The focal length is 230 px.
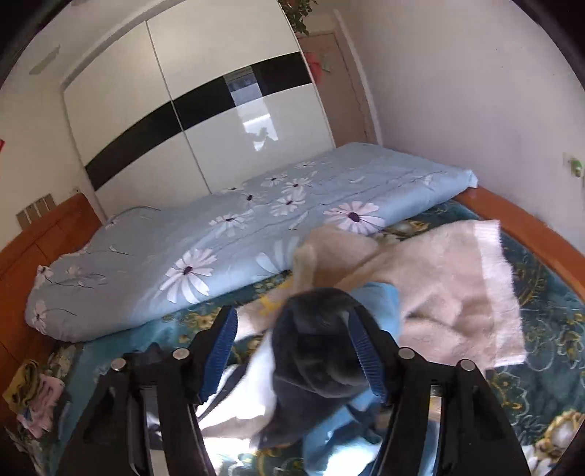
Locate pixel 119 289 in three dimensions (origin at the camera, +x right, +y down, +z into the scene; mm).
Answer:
(-679, 149, 689)

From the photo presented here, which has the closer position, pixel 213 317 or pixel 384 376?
pixel 384 376

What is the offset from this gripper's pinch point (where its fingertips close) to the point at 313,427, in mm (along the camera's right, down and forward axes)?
(21, 141, 45)

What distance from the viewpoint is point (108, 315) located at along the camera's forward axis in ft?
1.845

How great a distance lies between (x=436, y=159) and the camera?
6.066ft

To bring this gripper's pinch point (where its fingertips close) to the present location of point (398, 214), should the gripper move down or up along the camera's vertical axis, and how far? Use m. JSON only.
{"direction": "up", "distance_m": 0.126}

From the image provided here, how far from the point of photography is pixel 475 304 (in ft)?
0.839

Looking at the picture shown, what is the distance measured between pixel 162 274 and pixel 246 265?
1.100 feet

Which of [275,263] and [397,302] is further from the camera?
[275,263]

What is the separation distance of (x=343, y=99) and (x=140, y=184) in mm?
2875

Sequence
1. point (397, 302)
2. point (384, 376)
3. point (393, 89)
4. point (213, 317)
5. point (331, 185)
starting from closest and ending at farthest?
point (384, 376) → point (397, 302) → point (213, 317) → point (331, 185) → point (393, 89)

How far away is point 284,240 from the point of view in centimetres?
54.2

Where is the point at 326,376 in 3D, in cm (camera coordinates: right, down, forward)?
(2.4, 8.6, 13.5)

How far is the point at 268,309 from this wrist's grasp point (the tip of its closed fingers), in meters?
0.318

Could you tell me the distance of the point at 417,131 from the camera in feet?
6.362

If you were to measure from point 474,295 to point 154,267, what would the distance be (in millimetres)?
921

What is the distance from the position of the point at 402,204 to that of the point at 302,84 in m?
1.419

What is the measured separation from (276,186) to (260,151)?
2.311ft

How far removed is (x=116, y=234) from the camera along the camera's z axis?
108.0cm

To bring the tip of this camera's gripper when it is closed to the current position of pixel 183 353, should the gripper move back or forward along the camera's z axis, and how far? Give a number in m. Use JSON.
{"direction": "back", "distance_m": 0.056}

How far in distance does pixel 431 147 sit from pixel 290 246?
2.252 m

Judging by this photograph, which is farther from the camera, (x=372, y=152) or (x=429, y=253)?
(x=372, y=152)

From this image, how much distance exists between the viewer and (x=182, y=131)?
1.383 m

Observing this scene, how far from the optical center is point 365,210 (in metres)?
0.510

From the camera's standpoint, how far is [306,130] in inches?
59.85

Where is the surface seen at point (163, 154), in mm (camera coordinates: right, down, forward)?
(-998, -763, 1438)

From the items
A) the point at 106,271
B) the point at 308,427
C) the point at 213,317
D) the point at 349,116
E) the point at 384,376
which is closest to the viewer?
the point at 384,376
